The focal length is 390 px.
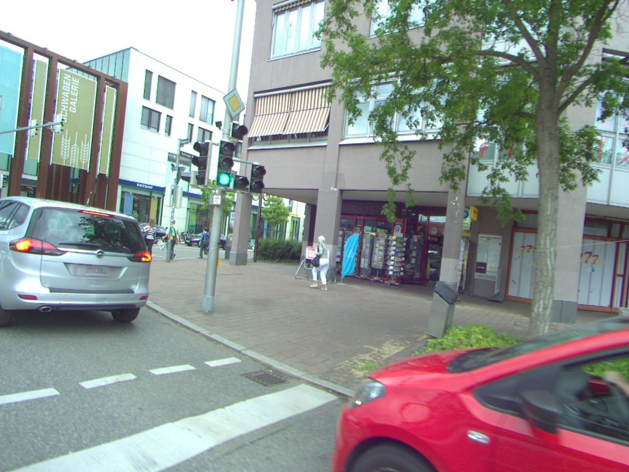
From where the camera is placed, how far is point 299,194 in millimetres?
17128

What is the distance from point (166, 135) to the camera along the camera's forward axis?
42.0m

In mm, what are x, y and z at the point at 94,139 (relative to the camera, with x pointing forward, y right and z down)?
(34307, -18889, -7955)

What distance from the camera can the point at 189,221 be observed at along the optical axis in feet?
149

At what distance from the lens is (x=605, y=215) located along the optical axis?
511 inches

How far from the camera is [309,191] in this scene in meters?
15.8

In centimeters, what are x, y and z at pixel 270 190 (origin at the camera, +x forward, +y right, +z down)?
(1678, -186, -189)

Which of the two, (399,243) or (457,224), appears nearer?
(457,224)

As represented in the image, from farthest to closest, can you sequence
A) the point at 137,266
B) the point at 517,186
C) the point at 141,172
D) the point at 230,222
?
the point at 141,172, the point at 230,222, the point at 517,186, the point at 137,266

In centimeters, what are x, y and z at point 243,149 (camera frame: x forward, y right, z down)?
(1698, -306, -357)

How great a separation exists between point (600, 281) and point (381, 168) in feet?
28.3

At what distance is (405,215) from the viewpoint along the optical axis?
1634cm

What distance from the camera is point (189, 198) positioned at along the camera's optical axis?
45.1m

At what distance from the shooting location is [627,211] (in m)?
11.6

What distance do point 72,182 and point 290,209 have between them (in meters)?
28.1

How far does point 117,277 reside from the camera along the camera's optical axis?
532 cm

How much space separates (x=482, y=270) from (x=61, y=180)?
4257 cm

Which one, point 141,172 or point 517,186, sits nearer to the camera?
point 517,186

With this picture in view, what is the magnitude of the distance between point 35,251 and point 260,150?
12.4m

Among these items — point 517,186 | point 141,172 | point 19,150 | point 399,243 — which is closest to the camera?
point 517,186

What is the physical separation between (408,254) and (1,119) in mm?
30774

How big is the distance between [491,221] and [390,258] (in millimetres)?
3921

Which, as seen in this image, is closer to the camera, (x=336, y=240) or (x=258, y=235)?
(x=336, y=240)
